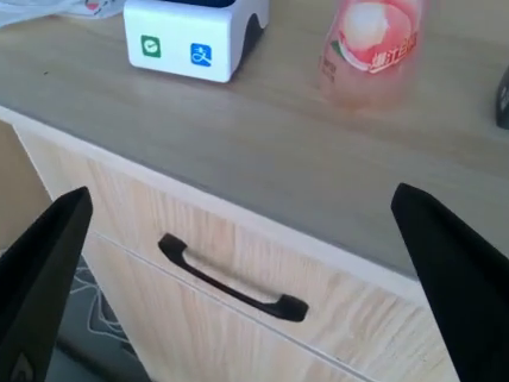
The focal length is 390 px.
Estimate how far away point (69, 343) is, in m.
1.193
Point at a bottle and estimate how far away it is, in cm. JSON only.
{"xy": [372, 41], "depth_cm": 24.8}
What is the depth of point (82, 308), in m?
1.254
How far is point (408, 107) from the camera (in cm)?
27.5
